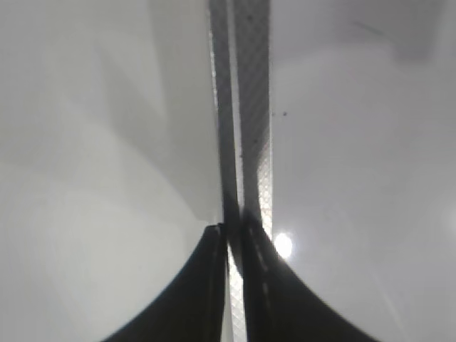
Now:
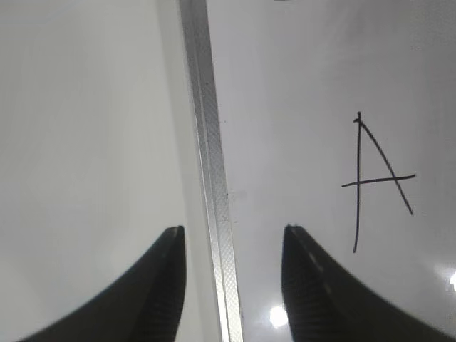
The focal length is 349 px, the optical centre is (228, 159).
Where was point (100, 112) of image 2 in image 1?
out of view
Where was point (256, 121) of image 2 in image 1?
[355, 102]
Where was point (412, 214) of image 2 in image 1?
out of view
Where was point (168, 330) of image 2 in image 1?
on the gripper
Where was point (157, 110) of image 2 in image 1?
[126, 69]
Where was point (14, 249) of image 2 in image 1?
out of view
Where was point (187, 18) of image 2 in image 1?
out of view
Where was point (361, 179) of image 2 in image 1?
out of view
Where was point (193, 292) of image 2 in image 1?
out of view
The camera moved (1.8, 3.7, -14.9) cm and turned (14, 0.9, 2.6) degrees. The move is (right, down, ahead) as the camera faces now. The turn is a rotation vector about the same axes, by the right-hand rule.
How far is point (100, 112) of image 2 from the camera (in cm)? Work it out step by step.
Match in image 1: out of view, so can't triangulate
Estimated depth ≈ 25.9 cm
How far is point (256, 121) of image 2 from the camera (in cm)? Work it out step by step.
Match in image 1: (355, 102)
Lens distortion: small
Without the rotation = (355, 102) rotated by (-14, -0.9, -2.6) degrees = (347, 182)
Disparity in x = 347 - 256 = 91 px
Pixels from centre = 347 - 228 = 119 px
Depth = (focal length · move right - pixels from centre · move ahead) / disparity = (349 · 1.8 - 119 · (-14.9)) / 91 = (628.2 - (-1773.1)) / 91 = 2401.3 / 91 = 26.4 cm
